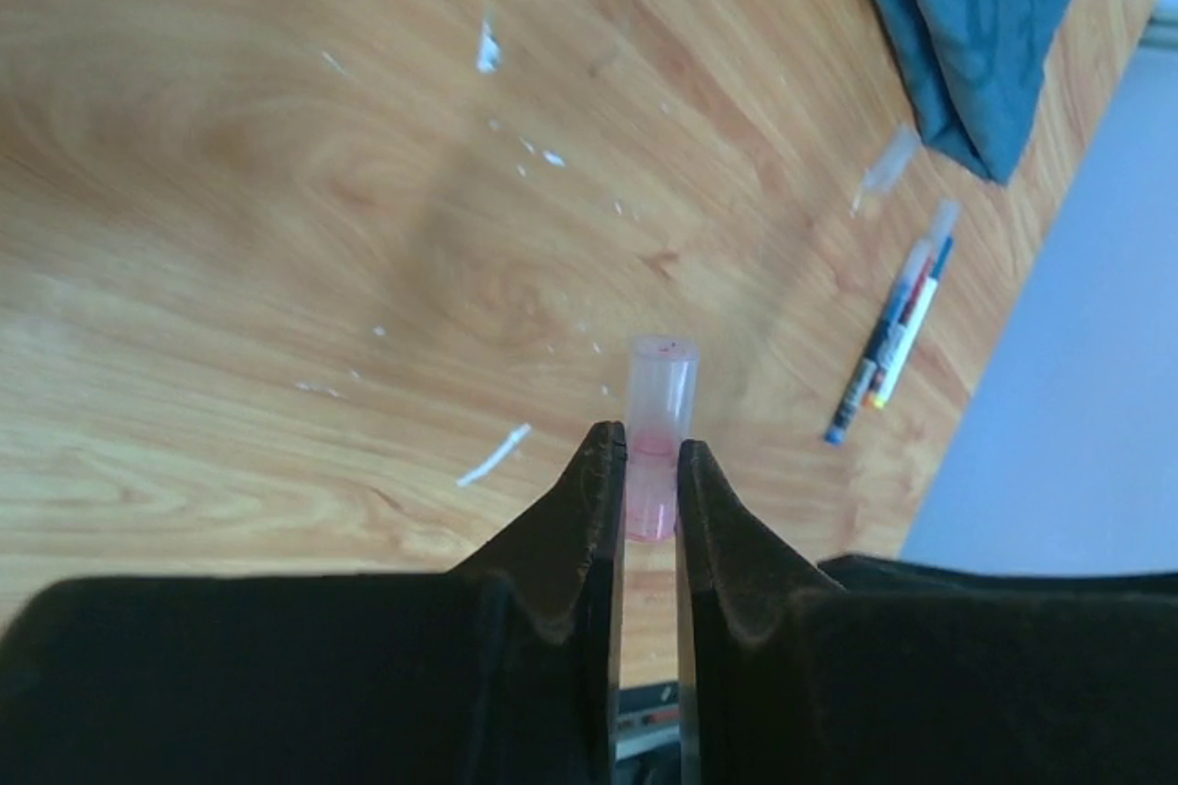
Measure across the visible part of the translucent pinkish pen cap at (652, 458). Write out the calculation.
Physical span ≈ 3.7 cm
Endpoints: (644, 540), (666, 337)
Span in the image = sqrt((666 - 644)^2 + (540 - 337)^2) = 204 px
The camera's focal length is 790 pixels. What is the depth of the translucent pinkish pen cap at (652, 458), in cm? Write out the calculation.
Distance = focal length * physical span / span in the image = 790 * 3.7 / 204 = 14.3 cm
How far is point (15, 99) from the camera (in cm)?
15.0
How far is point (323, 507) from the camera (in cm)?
23.6
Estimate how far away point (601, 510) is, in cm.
10.1
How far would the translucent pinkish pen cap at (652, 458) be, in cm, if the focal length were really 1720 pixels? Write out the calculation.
Distance = focal length * physical span / span in the image = 1720 * 3.7 / 204 = 31.2 cm
